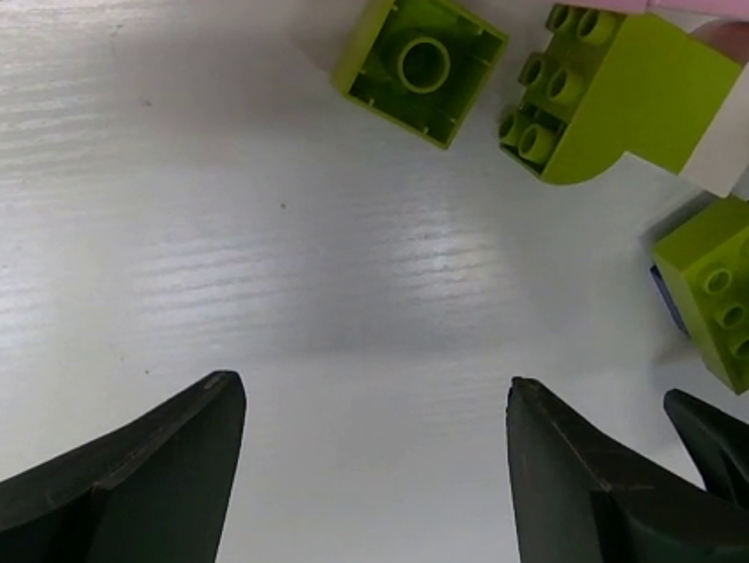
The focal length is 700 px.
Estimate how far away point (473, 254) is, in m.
0.224
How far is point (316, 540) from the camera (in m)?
0.268
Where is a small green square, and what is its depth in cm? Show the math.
Pixel: (419, 57)
Endpoints: (388, 117), (449, 1)
Size in the image = √((449 − 388)² + (117 − 1)²) = 131 px
Real size ≈ 3.1 cm
Distance = focal length × real size ÷ size in the image = 700 × 3.1 ÷ 131 = 16.6 cm
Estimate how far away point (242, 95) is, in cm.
18.4
